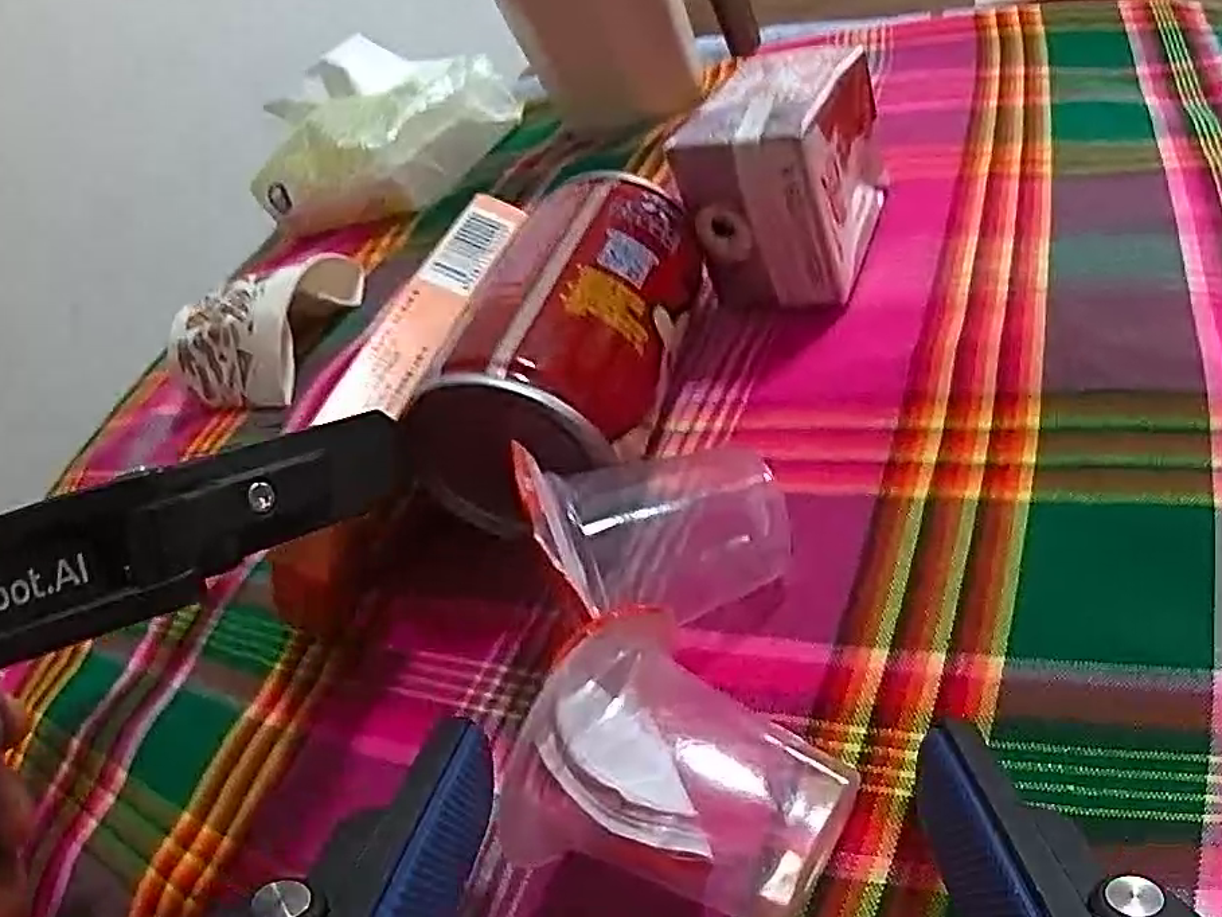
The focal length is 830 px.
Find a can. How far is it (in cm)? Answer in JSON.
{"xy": [562, 355], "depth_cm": 16.1}
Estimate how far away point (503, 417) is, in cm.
15.6
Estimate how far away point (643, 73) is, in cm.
33.3
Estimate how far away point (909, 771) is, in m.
0.125
